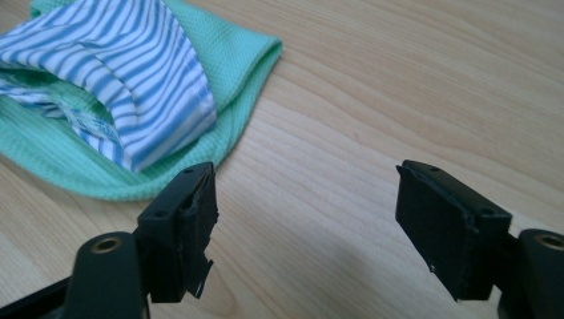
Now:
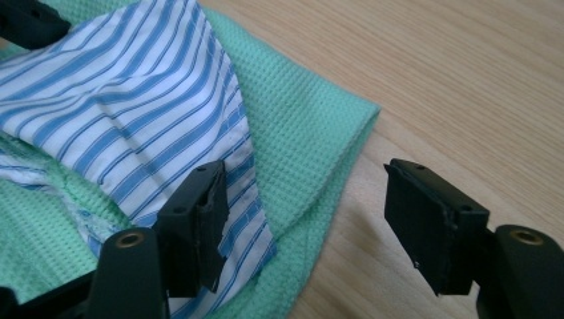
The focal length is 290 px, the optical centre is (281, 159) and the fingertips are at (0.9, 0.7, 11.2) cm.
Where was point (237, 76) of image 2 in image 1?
[181, 28]
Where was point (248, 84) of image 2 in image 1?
[187, 30]
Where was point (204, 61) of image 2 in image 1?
[153, 19]
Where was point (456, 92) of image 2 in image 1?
[339, 31]
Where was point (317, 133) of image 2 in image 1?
[236, 55]
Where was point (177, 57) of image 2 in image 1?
[136, 21]
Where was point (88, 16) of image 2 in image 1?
[68, 2]
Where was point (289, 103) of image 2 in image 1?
[215, 37]
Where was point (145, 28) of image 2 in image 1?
[111, 5]
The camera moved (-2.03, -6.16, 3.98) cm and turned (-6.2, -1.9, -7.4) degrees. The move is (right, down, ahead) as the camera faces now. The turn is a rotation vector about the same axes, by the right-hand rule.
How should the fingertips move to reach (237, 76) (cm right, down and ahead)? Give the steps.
Same point in image 1: (181, 28)
Lens distortion: small
With the camera's turn undone = (181, 28) rotated by (6.2, 1.9, 7.4) degrees = (207, -22)
Disparity in y = -22 - 76 = -98 px
Pixels from centre = -22 - 159 = -181 px
Depth = (focal length * move down - pixels from centre * move ahead) / disparity = (290 * (-6.16) - (-181) * 3.98) / (-98) = (-1786.4 - (-720.38)) / (-98) = -1066.02 / (-98) = 10.9 cm
Right of the camera = (x - centre x) * depth / focal length = (237 - 281) * 10.9 / 290 = -1.7 cm
Down from the camera = (y - centre y) * depth / focal length = (76 - 159) * 10.9 / 290 = -3.1 cm
Offset = (right, down, depth) - fingertips = (-1.7, -3.1, 10.9) - (0.9, 0.7, 11.2) = (-2.6, -3.8, -0.3) cm
Would closing now pinch that exact spot? no
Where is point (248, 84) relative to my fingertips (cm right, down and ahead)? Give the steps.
Same point in image 1: (187, 30)
Lens distortion: small
With the camera's turn undone = (187, 30) rotated by (6.2, 1.9, 7.4) degrees = (213, -19)
Disparity in y = -19 - 84 = -103 px
Pixels from centre = -19 - 159 = -178 px
Depth = (focal length * move down - pixels from centre * move ahead) / disparity = (290 * (-6.16) - (-178) * 3.98) / (-103) = (-1786.4 - (-708.44)) / (-103) = -1077.96 / (-103) = 10.5 cm
Right of the camera = (x - centre x) * depth / focal length = (248 - 281) * 10.5 / 290 = -1.2 cm
Down from the camera = (y - centre y) * depth / focal length = (84 - 159) * 10.5 / 290 = -2.7 cm
Offset = (right, down, depth) - fingertips = (-1.2, -2.7, 10.5) - (0.9, 0.7, 11.2) = (-2.1, -3.4, -0.7) cm
Would closing now pinch that exact spot? no
